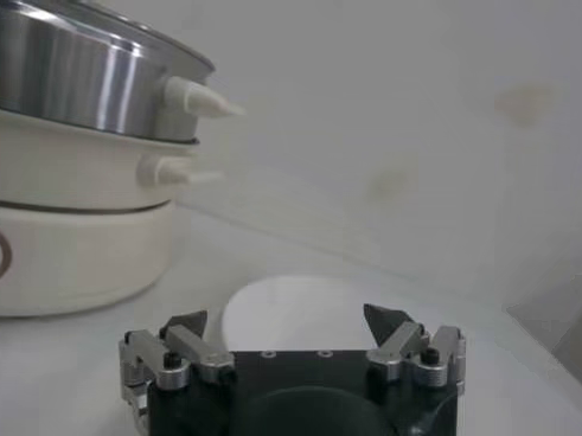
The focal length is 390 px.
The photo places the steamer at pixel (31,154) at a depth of 23.2cm.
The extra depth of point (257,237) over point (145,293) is 28.6cm.
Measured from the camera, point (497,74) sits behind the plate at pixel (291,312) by 23.3cm.
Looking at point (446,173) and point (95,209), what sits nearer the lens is point (95,209).
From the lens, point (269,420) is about 12.3cm away.
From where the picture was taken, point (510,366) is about 43.2cm away.
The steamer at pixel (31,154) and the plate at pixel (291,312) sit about 26.8cm from each other.
